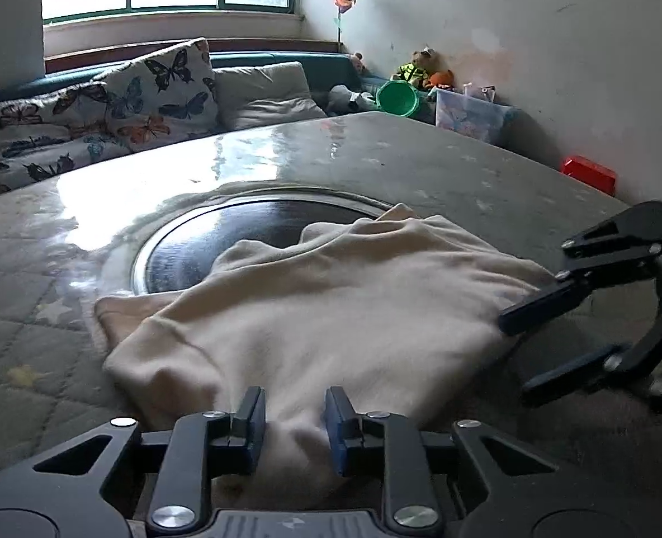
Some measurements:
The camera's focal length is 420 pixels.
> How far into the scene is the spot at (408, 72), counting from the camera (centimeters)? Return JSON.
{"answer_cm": 227.6}
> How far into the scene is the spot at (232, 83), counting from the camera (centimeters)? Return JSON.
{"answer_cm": 185.1}
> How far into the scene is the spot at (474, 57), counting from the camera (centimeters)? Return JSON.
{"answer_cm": 204.1}
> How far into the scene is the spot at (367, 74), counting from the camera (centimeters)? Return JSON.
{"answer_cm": 258.0}
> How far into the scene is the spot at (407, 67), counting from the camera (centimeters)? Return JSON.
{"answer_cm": 227.7}
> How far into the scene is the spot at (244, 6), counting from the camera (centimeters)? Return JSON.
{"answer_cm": 255.6}
